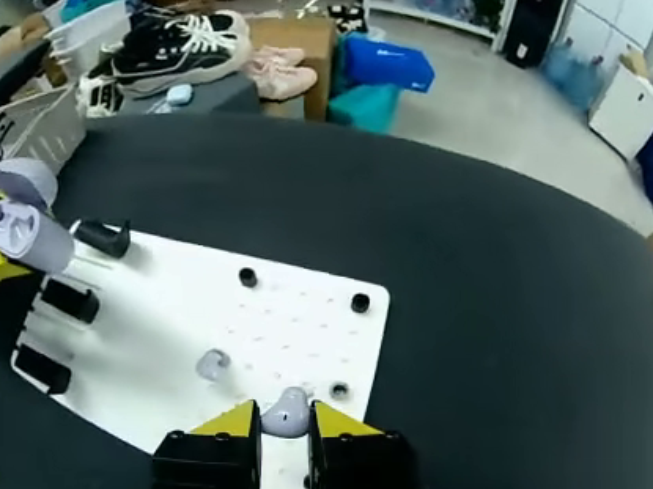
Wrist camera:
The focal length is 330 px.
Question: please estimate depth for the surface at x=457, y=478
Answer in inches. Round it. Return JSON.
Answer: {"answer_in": 7}

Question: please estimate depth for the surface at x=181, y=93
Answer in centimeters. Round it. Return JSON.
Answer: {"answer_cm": 57}

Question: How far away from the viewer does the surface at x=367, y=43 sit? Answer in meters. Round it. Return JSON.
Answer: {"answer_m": 1.14}

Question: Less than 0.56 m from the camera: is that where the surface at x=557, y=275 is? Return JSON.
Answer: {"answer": true}

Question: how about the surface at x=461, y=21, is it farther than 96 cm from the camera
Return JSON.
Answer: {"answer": true}

